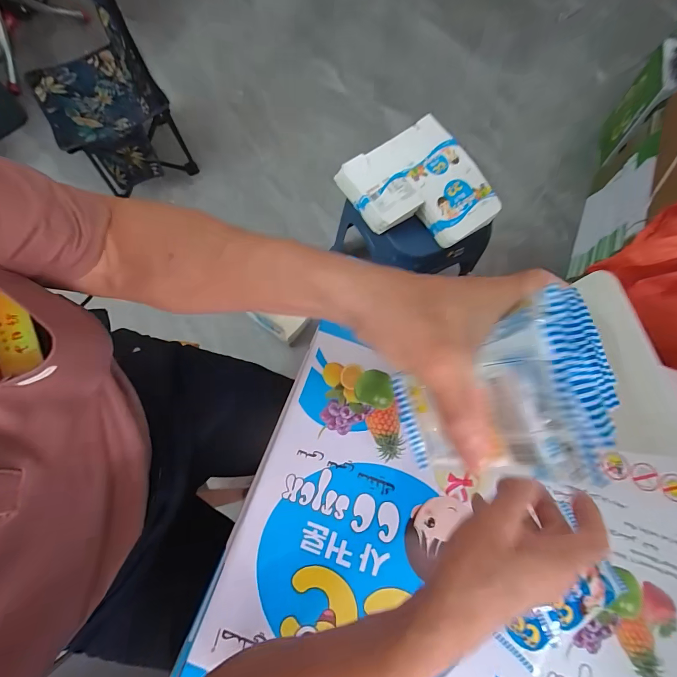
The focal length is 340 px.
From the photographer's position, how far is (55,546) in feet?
0.79

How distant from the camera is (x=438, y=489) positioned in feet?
1.26

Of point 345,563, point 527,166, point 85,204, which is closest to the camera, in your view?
point 85,204

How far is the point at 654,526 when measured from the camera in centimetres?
38.3

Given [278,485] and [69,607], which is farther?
[278,485]

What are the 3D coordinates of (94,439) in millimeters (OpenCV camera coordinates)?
(-211, 87, 292)

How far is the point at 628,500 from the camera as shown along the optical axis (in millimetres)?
388

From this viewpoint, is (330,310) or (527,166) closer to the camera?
(330,310)

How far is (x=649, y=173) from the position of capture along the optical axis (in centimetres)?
102.4

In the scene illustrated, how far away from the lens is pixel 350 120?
1406 millimetres

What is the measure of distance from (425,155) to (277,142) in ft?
2.99

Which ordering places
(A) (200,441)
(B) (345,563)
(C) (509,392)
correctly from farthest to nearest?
1. (A) (200,441)
2. (B) (345,563)
3. (C) (509,392)

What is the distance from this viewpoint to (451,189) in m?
0.71

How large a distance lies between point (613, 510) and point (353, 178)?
2.277ft

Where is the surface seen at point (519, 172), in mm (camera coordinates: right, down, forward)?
(642, -588, 1196)

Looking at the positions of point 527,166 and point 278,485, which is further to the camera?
point 527,166

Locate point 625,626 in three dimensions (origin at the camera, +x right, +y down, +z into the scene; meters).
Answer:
(0.300, 0.302, 0.354)

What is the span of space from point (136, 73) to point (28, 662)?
133.5 centimetres

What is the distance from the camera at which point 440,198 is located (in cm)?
70.0

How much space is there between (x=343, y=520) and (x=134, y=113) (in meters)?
1.25

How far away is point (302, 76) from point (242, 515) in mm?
1581

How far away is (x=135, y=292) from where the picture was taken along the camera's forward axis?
0.29 metres

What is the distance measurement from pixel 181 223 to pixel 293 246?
98mm
